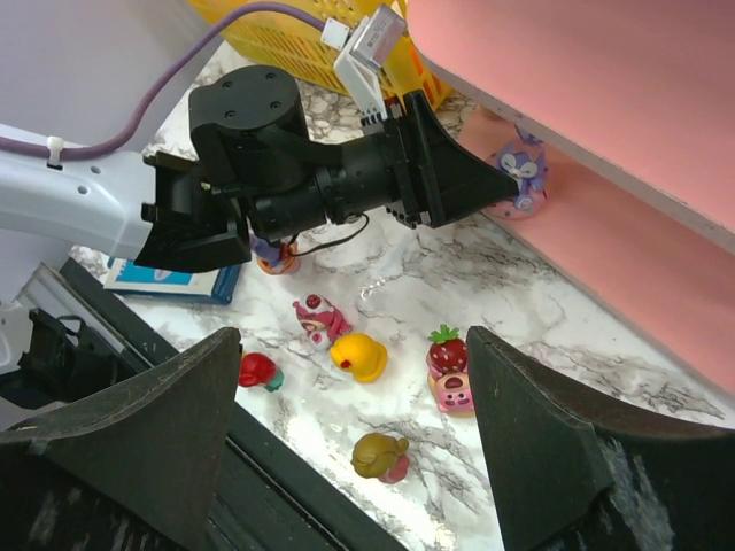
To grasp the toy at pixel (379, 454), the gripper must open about 0.032 m.
